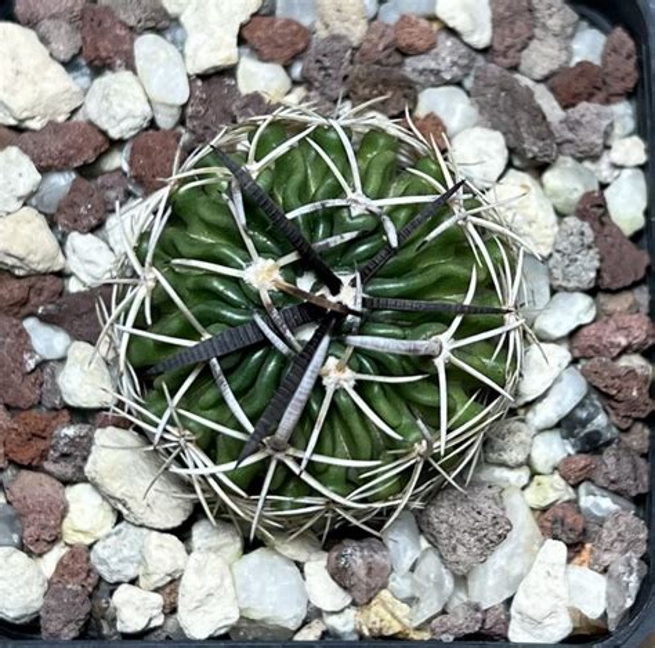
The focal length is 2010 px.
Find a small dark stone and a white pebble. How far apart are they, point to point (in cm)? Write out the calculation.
Small dark stone: pixel (514, 113), depth ≈ 21.4 cm
White pebble: pixel (525, 210), depth ≈ 21.2 cm
Difference in the image plane ≈ 1.0 cm
Depth difference = 21.4 − 21.2 = 0.2 cm
Distance = √(difference in the image plane² + depth difference²) = √(1.0² + 0.2²) = 1.0 cm
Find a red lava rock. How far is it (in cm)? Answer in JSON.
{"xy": [612, 245], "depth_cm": 21.2}
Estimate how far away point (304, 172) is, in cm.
18.7
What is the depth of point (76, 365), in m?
0.207
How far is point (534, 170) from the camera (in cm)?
21.7
